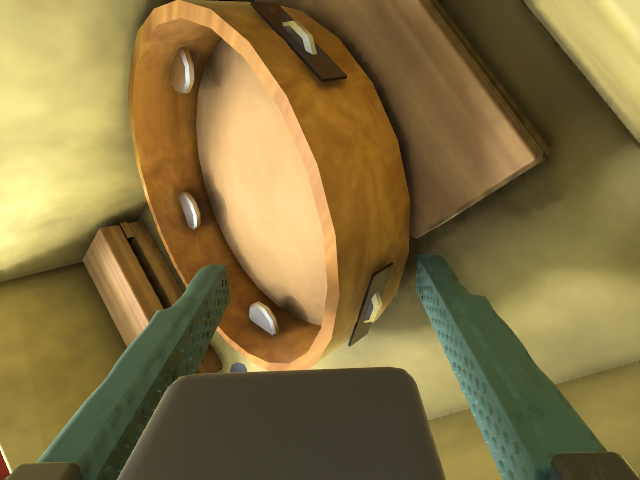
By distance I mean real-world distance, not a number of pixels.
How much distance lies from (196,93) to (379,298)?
174mm

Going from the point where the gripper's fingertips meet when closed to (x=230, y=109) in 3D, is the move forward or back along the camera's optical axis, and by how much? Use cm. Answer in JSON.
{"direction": "forward", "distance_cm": 5.2}

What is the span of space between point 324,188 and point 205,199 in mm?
176

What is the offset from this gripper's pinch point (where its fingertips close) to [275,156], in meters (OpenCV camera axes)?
(-0.024, -0.060, 0.036)

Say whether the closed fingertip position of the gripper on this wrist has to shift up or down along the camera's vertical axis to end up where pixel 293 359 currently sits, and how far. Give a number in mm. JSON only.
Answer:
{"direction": "down", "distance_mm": 42}

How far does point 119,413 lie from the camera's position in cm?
8.8

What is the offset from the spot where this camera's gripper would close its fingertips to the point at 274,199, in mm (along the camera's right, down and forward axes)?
(-26, -39, 51)

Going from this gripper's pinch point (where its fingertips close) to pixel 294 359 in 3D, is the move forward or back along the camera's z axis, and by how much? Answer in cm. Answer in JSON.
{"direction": "forward", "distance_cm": 2.1}

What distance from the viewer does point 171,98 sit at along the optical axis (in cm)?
23.2

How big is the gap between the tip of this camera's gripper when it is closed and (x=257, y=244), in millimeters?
94

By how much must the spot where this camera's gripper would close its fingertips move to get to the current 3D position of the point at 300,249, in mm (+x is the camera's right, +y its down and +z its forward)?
(-12, -11, 49)

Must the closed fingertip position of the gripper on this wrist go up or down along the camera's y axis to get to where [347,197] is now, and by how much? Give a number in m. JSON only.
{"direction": "up", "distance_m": 0.030}

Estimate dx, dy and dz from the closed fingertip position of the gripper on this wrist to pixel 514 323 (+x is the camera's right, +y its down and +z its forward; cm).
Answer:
(9.0, 2.3, 1.4)

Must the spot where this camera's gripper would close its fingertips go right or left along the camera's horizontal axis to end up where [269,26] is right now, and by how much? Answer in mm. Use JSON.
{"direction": "left", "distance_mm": 19}

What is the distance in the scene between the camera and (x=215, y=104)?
23.0cm

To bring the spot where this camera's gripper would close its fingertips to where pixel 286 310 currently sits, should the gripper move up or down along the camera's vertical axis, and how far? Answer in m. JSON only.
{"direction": "down", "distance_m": 0.030}

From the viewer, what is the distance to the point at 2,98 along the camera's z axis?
0.589ft

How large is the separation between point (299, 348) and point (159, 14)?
6.57 inches

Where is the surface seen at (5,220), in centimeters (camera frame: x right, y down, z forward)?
(-20.8, -1.3, 25.7)

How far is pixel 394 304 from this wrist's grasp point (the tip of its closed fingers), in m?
0.07
